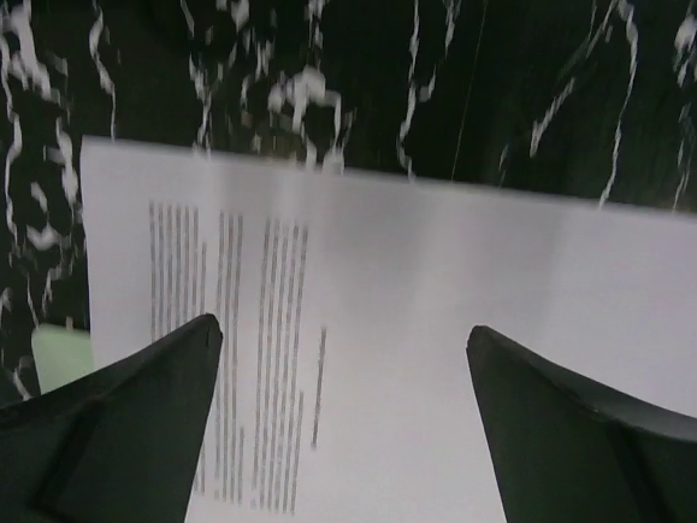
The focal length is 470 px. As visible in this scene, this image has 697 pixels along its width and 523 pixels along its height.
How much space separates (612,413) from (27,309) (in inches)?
10.72

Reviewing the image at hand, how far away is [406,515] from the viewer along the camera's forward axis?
0.237m

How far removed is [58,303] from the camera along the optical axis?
0.240 m

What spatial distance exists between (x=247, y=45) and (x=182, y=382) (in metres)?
0.137

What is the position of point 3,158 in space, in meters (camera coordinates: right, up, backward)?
(-0.165, 0.049, -0.223)

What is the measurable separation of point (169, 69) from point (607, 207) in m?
0.184

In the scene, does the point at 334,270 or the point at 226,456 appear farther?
the point at 226,456

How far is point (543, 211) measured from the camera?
18.5cm

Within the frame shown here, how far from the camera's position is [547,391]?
9.1cm

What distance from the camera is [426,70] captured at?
179mm

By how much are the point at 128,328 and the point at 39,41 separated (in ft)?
0.443

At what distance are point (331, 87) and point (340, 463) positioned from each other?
17.7cm

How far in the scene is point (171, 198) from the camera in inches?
8.37

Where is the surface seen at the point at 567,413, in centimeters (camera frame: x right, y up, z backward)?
(3.9, -2.7, -8.2)

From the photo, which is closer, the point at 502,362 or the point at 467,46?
the point at 502,362

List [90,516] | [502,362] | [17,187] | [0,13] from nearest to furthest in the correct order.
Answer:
[90,516], [502,362], [0,13], [17,187]

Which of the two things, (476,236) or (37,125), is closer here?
(476,236)

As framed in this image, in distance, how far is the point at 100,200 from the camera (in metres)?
0.219

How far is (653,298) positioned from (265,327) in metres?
0.165

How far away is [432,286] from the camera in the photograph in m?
0.202

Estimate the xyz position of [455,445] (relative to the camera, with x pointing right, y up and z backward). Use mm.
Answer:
(51, -87, -220)

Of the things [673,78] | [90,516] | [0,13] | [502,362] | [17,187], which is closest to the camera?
[90,516]

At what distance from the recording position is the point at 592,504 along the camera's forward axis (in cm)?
7.3
